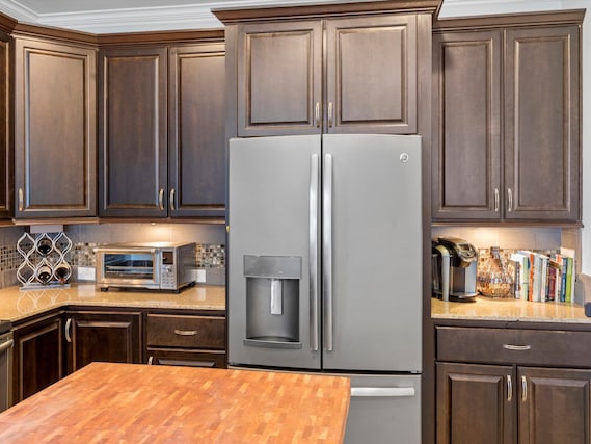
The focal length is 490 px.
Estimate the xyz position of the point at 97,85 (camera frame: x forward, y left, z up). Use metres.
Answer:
(2.97, 1.21, 0.83)

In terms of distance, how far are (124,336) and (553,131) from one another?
2.56 metres

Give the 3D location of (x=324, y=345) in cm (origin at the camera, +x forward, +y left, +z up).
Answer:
(228, -14, -58)

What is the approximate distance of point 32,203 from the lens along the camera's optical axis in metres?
2.82

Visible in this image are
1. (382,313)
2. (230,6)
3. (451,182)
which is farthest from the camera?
(230,6)

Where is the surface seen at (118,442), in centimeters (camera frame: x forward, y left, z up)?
(105, 38, -47)

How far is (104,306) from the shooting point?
2665 millimetres

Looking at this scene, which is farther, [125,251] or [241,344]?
[125,251]

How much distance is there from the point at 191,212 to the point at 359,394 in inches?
55.7

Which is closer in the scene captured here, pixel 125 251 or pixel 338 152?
pixel 338 152

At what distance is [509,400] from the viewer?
91.7 inches

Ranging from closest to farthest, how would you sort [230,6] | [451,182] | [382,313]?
[382,313] → [451,182] → [230,6]

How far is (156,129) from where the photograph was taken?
2.91 meters

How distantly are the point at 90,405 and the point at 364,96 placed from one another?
1803 mm

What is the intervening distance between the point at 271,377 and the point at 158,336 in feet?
4.46

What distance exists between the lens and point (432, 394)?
7.76ft

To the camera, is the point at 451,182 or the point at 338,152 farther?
the point at 451,182

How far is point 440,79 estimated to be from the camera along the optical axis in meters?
2.67

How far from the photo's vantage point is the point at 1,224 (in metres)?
2.69

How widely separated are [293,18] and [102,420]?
2.03m

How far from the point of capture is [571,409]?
228 cm

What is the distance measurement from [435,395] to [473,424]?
22cm

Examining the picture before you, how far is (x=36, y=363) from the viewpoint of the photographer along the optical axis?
98.0 inches
